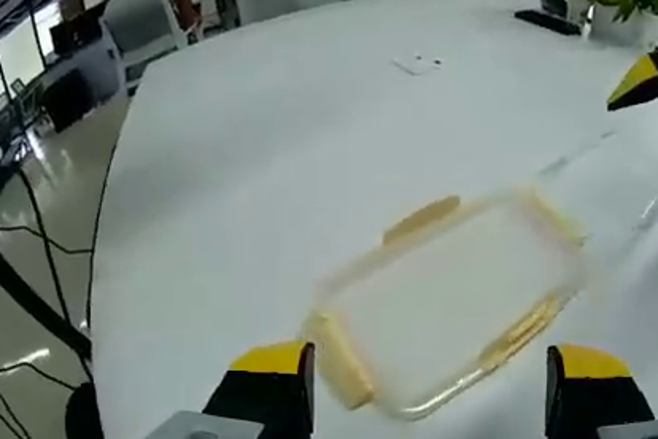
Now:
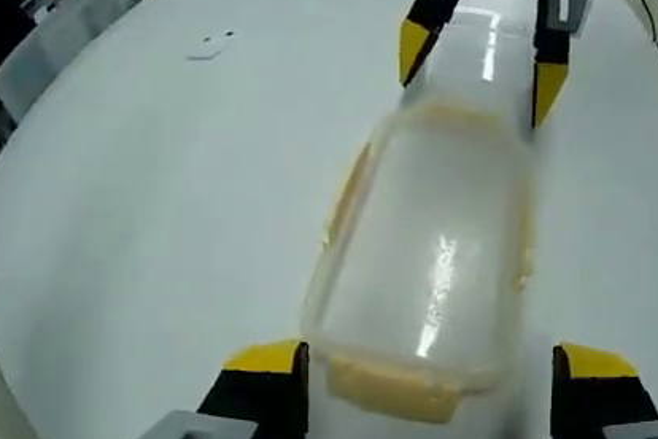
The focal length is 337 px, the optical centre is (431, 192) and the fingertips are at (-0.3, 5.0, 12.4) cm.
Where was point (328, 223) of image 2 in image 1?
[386, 229]
